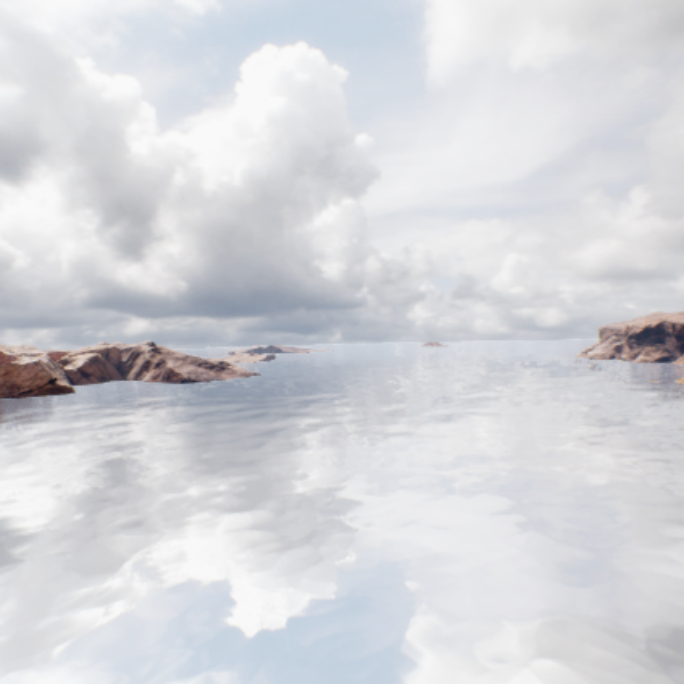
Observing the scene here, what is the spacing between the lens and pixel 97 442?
57159mm

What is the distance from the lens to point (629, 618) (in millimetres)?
21340

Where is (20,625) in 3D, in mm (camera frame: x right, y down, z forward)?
(-13622, 12072, 20544)

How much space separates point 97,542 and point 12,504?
40.0 feet

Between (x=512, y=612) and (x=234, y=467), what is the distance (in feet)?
96.3

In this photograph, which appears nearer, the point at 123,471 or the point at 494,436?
the point at 123,471

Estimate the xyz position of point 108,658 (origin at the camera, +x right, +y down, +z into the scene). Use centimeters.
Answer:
(-876, 1198, 1838)

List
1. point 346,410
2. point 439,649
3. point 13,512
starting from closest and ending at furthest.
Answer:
point 439,649, point 13,512, point 346,410

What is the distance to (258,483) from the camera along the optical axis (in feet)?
134

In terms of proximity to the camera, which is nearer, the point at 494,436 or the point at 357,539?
the point at 357,539

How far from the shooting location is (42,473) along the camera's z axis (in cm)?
4441

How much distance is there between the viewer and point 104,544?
2882cm

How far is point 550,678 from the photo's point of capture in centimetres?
1763

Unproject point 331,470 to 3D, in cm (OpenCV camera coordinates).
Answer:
(-105, 1141, 4440)

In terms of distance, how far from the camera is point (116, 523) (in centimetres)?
3213

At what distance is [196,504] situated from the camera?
117ft

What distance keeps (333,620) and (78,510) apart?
74.0 feet

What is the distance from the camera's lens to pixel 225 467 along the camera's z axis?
45.8 meters

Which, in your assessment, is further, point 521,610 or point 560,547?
point 560,547

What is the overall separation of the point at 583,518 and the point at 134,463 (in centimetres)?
3767

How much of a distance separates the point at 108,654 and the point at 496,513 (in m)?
23.9

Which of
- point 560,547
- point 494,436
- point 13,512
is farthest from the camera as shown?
point 494,436

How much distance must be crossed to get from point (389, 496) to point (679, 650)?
65.9 ft
